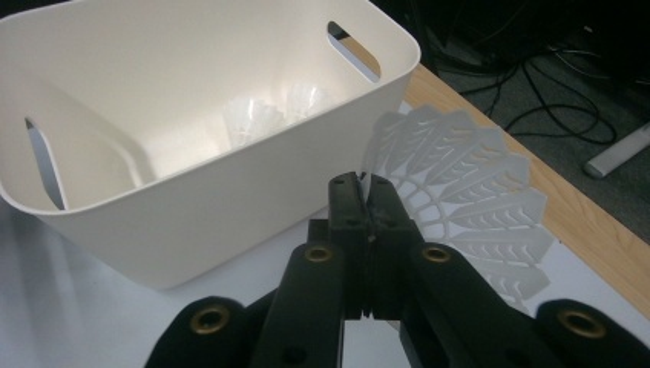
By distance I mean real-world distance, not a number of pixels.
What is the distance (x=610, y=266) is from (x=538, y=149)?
108.8 centimetres

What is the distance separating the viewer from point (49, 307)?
26.0 centimetres

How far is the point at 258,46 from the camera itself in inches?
13.74

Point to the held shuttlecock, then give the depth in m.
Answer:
[466,207], 0.165 m

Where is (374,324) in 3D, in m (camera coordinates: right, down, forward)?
(0.041, 0.114, 0.268)

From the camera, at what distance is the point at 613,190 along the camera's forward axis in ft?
3.830

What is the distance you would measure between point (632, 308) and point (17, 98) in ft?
1.656

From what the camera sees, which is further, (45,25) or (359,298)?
(45,25)

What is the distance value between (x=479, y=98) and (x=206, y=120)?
1.328 meters

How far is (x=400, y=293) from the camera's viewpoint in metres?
0.078

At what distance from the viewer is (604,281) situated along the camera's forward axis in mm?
302

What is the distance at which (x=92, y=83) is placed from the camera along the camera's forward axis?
0.921 feet

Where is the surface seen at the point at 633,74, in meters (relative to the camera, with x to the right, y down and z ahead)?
(1.180, -0.416, 1.266)

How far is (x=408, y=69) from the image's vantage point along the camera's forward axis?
0.722ft

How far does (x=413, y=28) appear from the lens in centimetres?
135.7

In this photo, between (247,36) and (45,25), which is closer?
(45,25)

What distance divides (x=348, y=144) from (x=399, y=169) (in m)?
0.082

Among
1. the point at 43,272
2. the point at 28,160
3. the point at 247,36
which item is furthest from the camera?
the point at 247,36
